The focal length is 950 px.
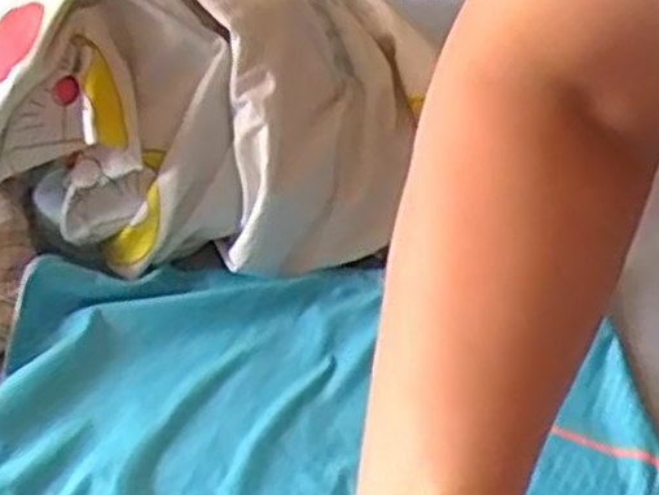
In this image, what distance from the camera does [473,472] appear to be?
13.09 inches

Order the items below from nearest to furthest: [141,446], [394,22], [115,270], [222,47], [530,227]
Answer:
[530,227]
[141,446]
[222,47]
[115,270]
[394,22]

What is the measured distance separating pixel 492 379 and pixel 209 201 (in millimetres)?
375

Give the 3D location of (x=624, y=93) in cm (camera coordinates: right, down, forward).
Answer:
(10.1, -5.3, 33.2)

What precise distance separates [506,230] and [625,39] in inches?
2.90

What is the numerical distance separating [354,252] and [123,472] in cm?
25.0

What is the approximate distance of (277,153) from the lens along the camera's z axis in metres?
0.635

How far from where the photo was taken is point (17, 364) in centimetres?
60.4

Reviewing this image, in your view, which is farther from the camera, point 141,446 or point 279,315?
point 279,315

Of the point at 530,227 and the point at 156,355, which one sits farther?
the point at 156,355

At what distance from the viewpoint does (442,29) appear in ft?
4.038

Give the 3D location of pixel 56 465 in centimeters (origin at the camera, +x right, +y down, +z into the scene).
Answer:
(-15.9, 12.7, 55.1)

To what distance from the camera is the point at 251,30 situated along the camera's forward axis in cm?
63.7

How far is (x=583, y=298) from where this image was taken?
1.154ft

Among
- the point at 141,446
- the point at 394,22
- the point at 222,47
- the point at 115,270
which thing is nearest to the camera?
the point at 141,446

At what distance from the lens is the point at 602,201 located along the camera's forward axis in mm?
348

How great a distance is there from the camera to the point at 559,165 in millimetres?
336

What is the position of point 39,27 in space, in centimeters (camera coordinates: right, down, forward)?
(-18.4, -13.9, 58.8)

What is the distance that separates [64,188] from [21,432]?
0.580 feet

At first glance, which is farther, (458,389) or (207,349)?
(207,349)

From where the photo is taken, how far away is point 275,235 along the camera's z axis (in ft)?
2.187

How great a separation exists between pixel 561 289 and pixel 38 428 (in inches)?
14.12

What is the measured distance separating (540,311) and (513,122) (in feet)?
0.221
